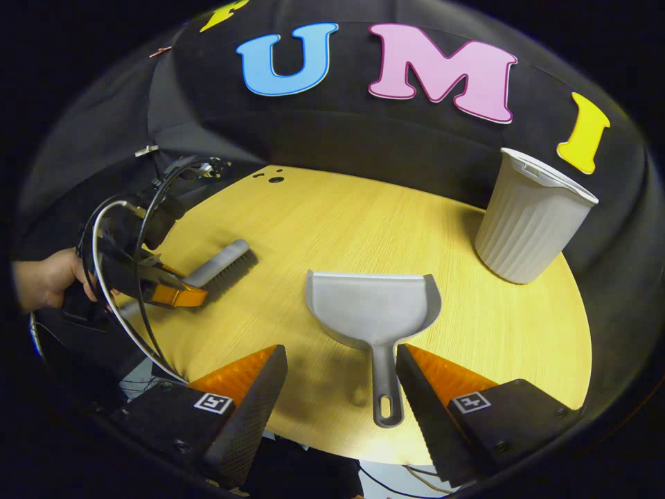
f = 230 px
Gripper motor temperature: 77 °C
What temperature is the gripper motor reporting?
77 °C
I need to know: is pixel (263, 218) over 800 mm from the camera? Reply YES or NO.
NO
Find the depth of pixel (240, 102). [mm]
569
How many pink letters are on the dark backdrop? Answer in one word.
One
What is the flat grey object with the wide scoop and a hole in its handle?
A dustpan
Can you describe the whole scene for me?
A wide-angle view shows a yellow wood-grain table with cleaning tools and a pale ribbed container on it, in front of a dark backdrop with colourful letters. A hand at the left holds a device with orange fingers near a brush, while another pair of orange gripper fingers reaches in from the bottom.
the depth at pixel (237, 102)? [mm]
569
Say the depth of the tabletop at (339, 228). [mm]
447
